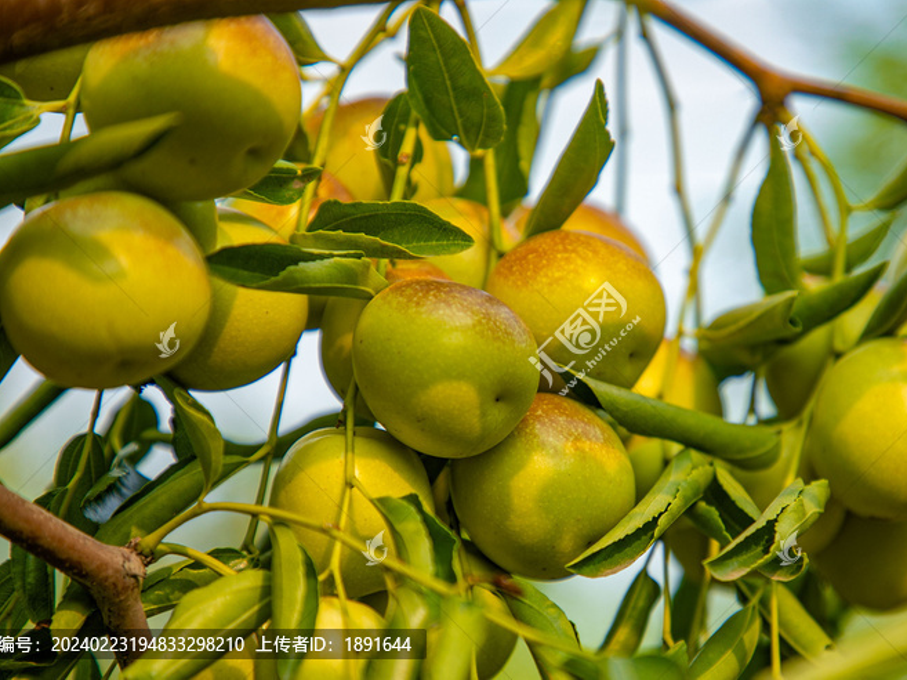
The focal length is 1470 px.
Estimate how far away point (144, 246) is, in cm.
23.0
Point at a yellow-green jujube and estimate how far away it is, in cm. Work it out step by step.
Pixel: (206, 96)
Edge pixels: (82, 93), (297, 109)
Size in the image = √((297 − 82)² + (109 − 93)²) = 216 px
Actual size ≈ 3.5 cm
Depth = focal length × actual size / size in the image = 1470 × 3.5 / 216 = 23.8 cm
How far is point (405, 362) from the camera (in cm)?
24.9
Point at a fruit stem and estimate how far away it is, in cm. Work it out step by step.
Pixel: (268, 458)
Edge pixels: (249, 550), (291, 354)
Size in the image = √((291 − 249)² + (550 − 354)²) = 200 px
Actual size ≈ 3.6 cm
Depth = focal length × actual size / size in the image = 1470 × 3.6 / 200 = 26.5 cm
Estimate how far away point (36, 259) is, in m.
0.226
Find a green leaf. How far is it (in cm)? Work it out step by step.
Pixel: (682, 425)
Edge pixels: (572, 389), (776, 455)
Size in the image = √((776 − 572)² + (455 − 389)²) = 214 px
Actual size ≈ 4.1 cm
Depth = focal length × actual size / size in the image = 1470 × 4.1 / 214 = 28.2 cm
